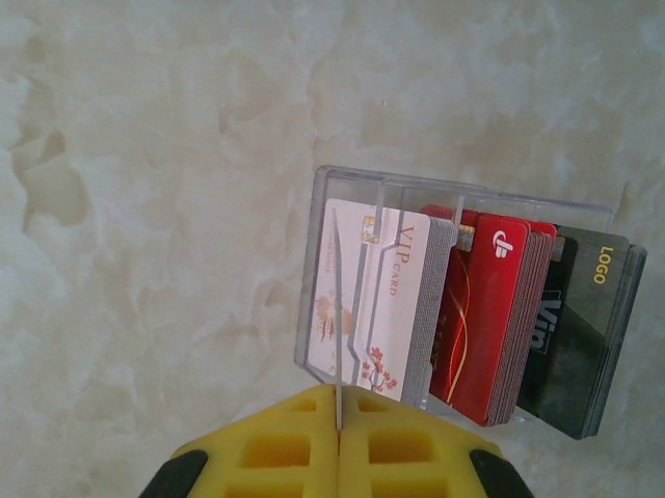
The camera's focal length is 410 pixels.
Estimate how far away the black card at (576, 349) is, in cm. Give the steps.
Physical span ≈ 8.8 cm
Edges: (558, 430), (603, 234)
Span in pixels = √((603 - 558)² + (430 - 234)²) = 201 px
Distance from the camera = focal length × physical span / span in pixels = 410 × 8.8 / 201 = 18.0 cm
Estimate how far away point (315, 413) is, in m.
0.076
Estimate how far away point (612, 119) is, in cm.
23.7
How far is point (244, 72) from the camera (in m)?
0.182
